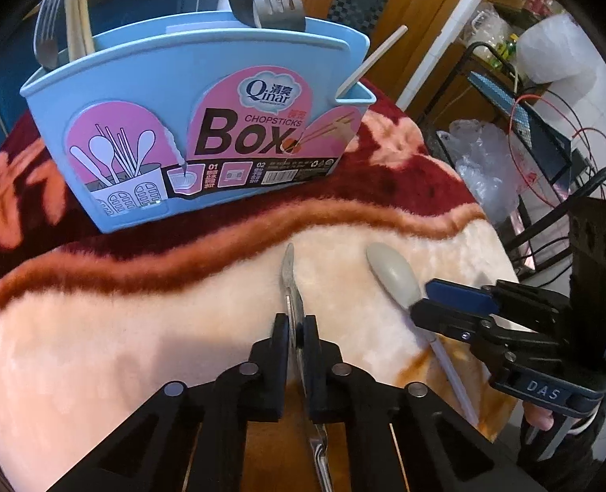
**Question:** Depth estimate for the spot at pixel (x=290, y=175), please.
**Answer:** Around 16 centimeters.

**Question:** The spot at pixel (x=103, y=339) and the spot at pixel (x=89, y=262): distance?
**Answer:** Roughly 5 centimeters in a straight line.

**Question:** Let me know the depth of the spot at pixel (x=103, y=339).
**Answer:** It's 9 centimeters away.

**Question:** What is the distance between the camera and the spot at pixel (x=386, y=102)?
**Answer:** That's 29 centimeters.

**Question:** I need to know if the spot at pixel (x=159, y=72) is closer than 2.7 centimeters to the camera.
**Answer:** Nope

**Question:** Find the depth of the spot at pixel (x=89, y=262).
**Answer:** 10 centimeters from the camera.

